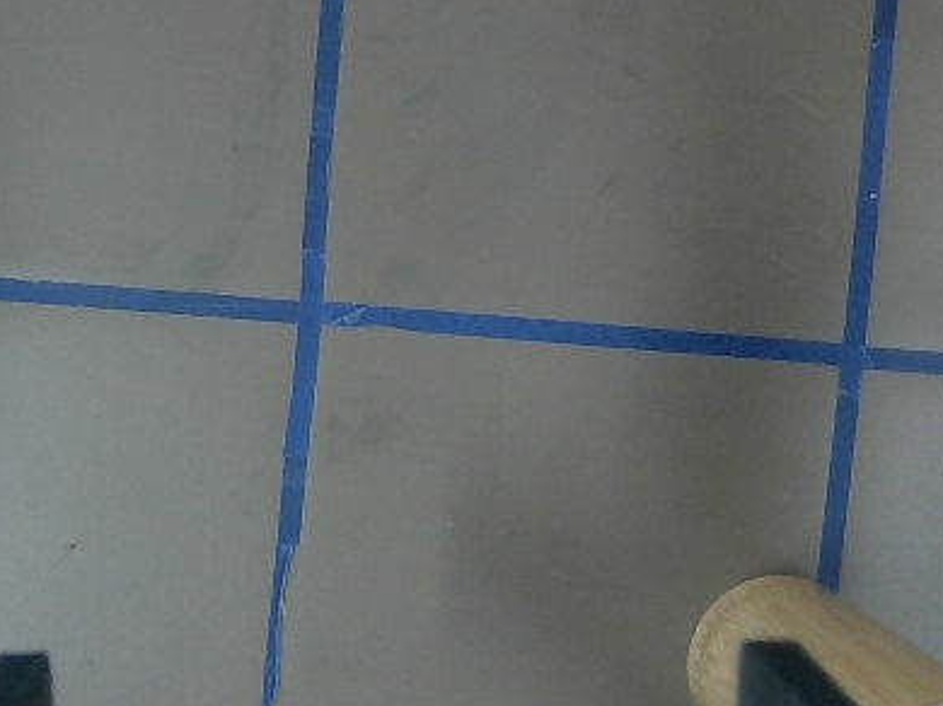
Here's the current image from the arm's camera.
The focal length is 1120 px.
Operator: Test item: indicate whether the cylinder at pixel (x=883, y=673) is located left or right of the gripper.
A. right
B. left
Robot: A
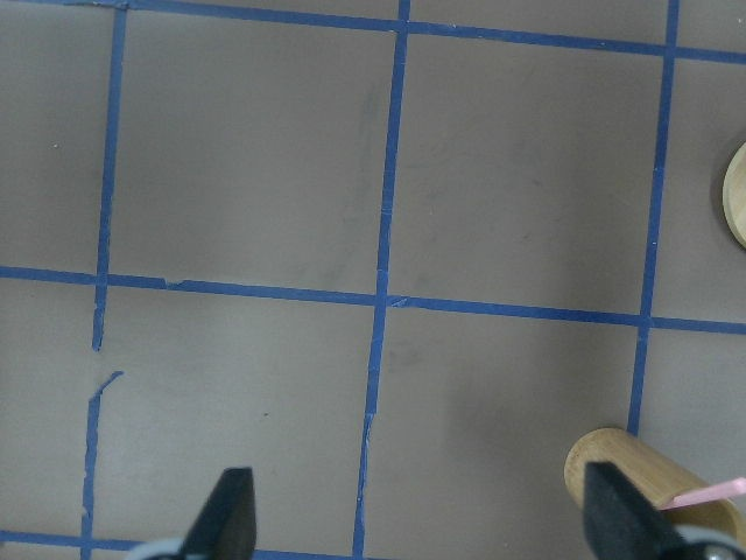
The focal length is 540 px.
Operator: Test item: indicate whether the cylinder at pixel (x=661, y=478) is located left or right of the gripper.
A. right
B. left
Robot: A
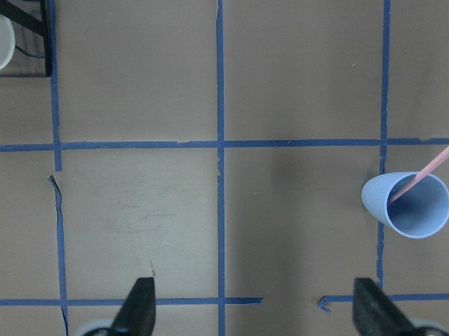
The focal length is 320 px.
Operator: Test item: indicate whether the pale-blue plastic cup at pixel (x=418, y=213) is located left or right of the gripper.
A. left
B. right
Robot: B
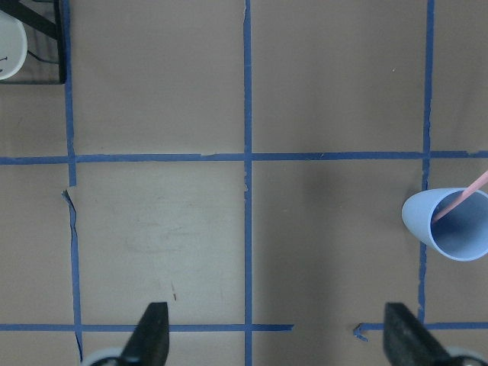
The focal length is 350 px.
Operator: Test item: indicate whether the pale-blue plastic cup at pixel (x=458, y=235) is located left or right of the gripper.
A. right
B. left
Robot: A
